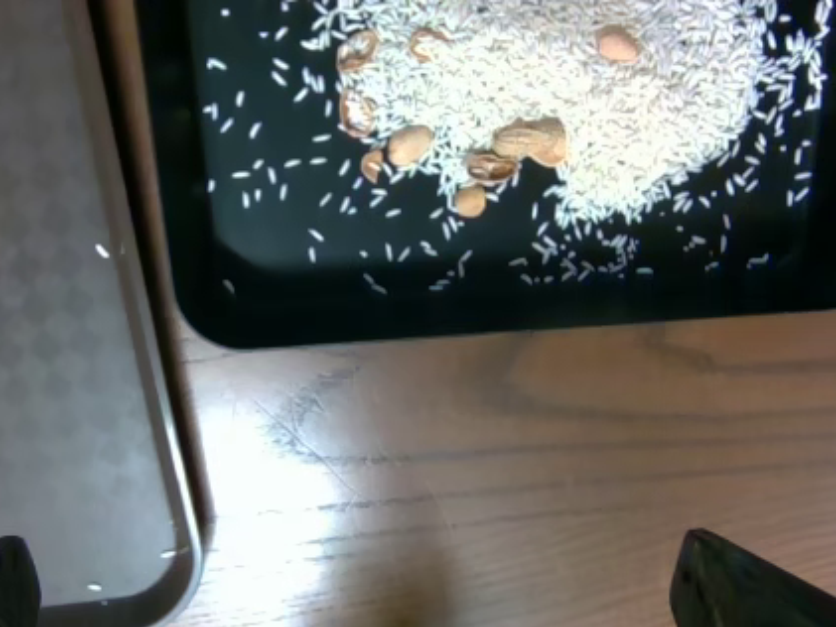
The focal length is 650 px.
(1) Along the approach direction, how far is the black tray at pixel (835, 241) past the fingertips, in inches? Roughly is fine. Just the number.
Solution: 7
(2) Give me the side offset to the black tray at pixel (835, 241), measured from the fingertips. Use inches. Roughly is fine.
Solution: right by 8
